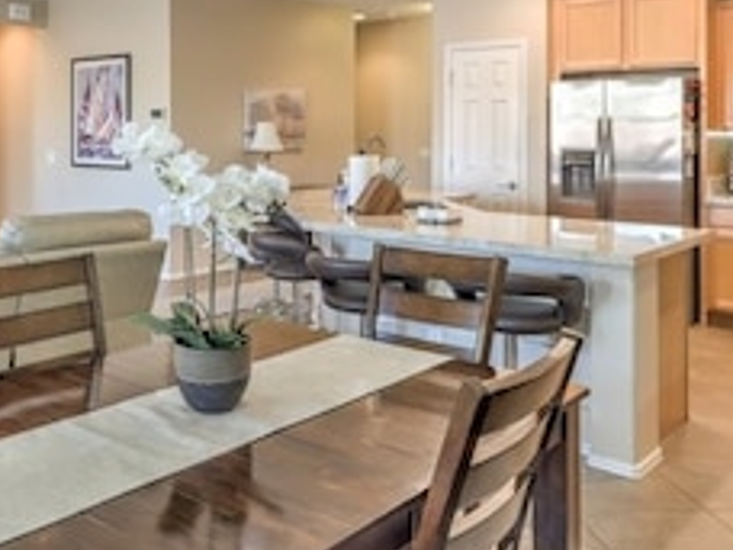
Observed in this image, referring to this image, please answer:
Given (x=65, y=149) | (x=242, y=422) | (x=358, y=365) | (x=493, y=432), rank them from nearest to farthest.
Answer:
1. (x=493, y=432)
2. (x=242, y=422)
3. (x=358, y=365)
4. (x=65, y=149)

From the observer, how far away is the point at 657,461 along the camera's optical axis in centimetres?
411

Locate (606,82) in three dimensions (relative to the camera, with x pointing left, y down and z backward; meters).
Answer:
(-1.63, -1.39, -6.55)

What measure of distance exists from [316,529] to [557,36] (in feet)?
19.3

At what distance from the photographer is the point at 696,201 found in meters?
6.44

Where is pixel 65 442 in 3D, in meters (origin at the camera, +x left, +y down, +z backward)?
(0.61, 0.33, -1.79)

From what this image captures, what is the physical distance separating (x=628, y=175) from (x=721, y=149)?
85 cm

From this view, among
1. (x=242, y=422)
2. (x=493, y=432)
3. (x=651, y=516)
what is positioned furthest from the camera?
(x=651, y=516)

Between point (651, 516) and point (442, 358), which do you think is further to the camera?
point (651, 516)

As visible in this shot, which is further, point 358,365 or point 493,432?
point 358,365

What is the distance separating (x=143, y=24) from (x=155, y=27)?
17 centimetres

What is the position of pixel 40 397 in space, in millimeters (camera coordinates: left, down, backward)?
(765, 280, -2060)

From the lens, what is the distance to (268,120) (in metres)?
8.33

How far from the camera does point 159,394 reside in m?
2.11

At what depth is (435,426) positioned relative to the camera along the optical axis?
6.61 feet

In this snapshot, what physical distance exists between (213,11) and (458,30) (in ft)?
7.09

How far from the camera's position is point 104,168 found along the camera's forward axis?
7.87 m

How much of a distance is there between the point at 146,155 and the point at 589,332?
2.54 meters

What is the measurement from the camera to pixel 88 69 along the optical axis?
7800mm

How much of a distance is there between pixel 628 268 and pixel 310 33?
5.73m

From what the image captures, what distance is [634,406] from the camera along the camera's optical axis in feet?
12.9

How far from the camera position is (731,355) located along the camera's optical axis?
600cm
